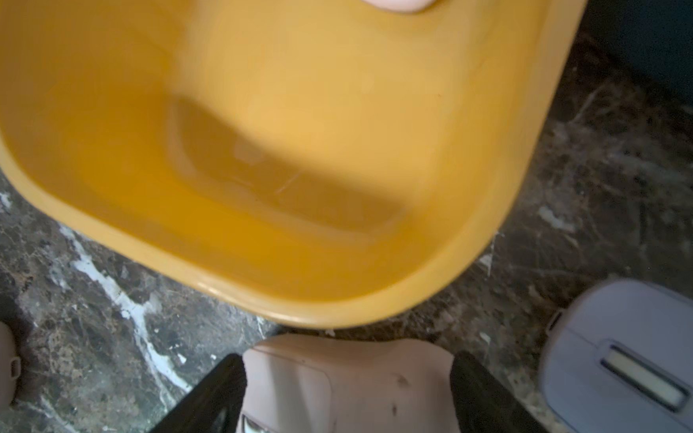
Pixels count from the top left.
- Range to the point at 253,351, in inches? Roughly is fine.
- 4 in
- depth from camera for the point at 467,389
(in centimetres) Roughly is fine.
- 8 cm
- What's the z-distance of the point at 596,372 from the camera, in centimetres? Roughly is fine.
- 9 cm
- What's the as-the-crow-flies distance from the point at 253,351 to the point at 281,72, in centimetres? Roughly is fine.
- 13 cm
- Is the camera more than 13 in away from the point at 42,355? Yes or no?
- no
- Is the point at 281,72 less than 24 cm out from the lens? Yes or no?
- yes
